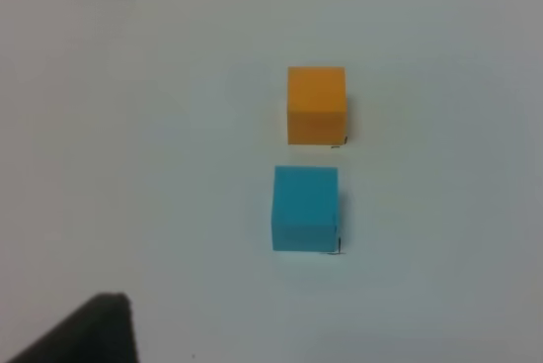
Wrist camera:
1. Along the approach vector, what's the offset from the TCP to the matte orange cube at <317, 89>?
30.5 cm.
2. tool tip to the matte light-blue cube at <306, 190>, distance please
25.3 cm.
